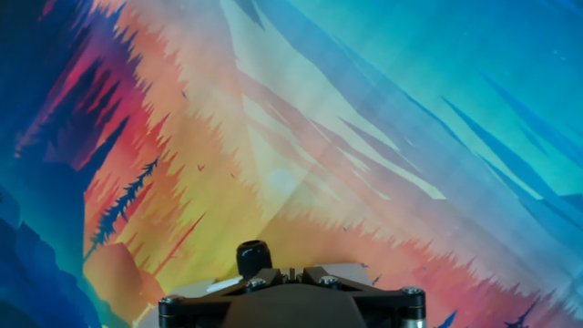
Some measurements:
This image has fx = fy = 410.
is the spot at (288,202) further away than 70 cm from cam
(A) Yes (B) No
B
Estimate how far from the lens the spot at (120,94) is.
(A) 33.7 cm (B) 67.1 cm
A
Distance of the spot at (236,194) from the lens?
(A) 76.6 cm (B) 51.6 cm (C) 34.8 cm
C
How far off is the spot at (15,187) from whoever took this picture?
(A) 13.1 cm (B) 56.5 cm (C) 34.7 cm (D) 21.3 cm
C
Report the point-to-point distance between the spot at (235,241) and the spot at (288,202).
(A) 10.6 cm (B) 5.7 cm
B
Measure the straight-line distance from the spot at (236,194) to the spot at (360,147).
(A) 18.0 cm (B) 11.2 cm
B
